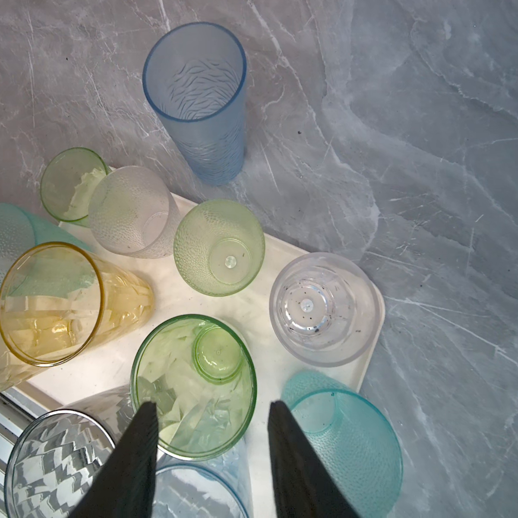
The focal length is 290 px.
Question: On which side should I place a label so it sits over the tray at [96, 371], left or right?
A) right B) left
Answer: B

Question: Would cropping away the right half of the photo leave the dimpled teal tumbler at [349, 434] in it?
A) yes B) no
Answer: B

Question: If the hand sits mid-frame, which side of it, left or right, has more room to spare because of the dimpled teal tumbler at [349, 434]?
A) right B) left
Answer: B

